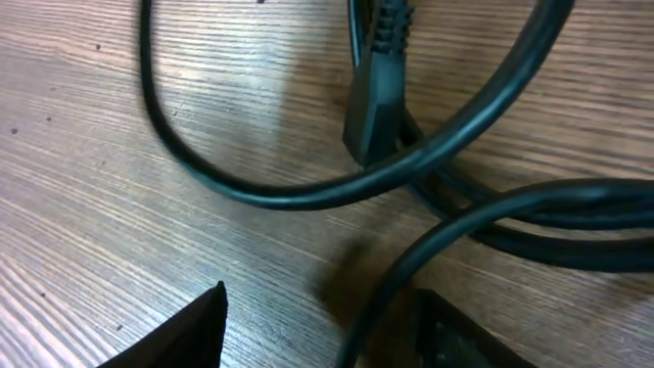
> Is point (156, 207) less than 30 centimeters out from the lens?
yes
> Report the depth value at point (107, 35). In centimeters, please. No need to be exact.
roughly 19 centimeters
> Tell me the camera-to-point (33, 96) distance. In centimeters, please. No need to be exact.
roughly 21 centimeters
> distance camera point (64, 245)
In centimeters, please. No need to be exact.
roughly 17 centimeters
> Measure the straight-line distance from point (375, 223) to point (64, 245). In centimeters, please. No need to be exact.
roughly 16 centimeters
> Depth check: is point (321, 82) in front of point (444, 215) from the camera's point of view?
no
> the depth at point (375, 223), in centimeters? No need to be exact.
roughly 11 centimeters
